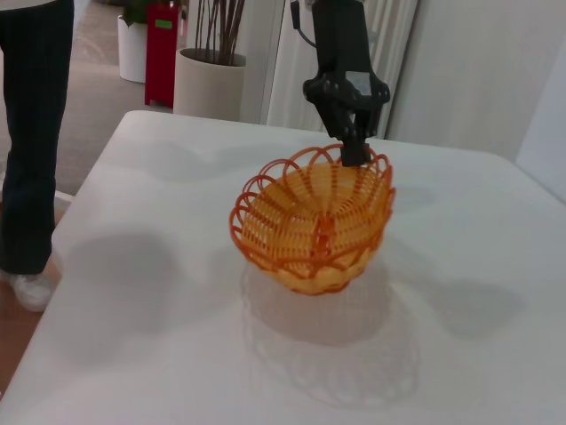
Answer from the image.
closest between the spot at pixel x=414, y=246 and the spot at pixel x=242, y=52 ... The spot at pixel x=414, y=246.
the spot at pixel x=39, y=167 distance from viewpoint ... 1.39 m.
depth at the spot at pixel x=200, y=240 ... 0.49 m.
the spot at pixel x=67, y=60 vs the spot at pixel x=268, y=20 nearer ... The spot at pixel x=67, y=60.
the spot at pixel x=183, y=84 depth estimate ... 2.20 m.
